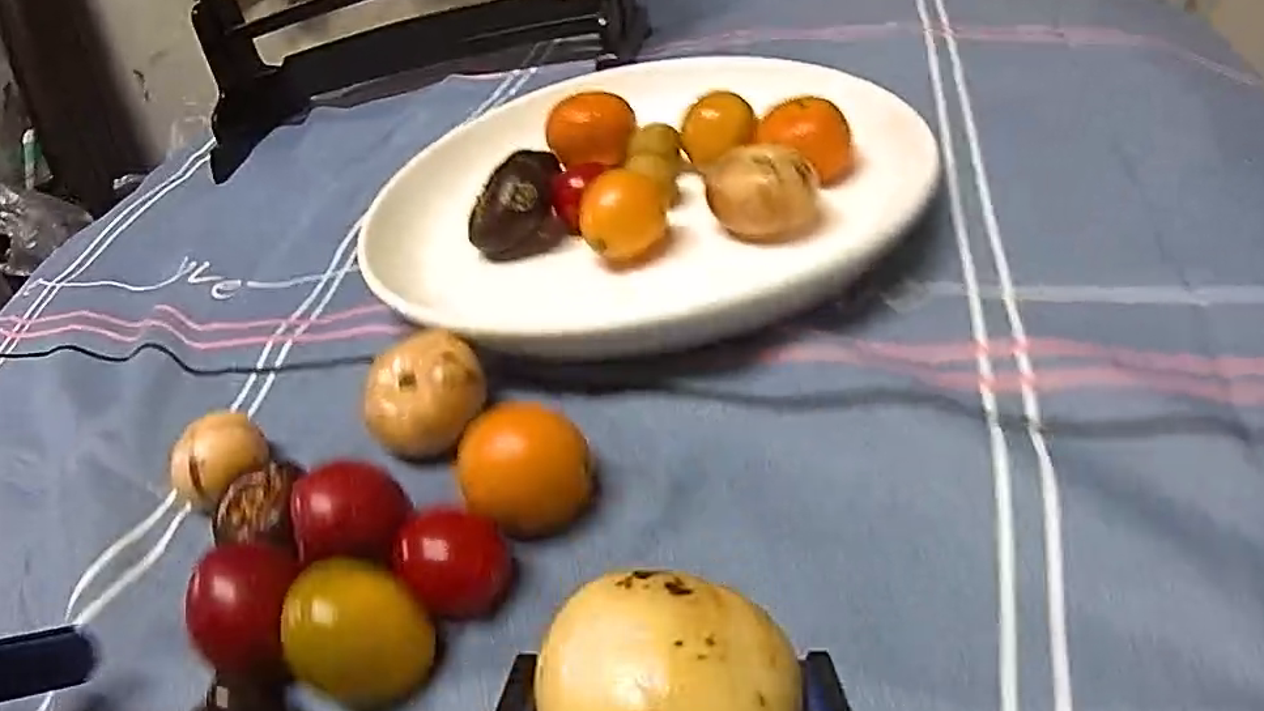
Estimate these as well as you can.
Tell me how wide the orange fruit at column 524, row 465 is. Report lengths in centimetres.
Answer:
~4.1 cm.
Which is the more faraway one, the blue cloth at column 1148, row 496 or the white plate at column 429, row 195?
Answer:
The white plate.
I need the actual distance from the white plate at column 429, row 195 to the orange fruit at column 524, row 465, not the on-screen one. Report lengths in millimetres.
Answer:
~220 mm.
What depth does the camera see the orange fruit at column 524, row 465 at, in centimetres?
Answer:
~22.2 cm.
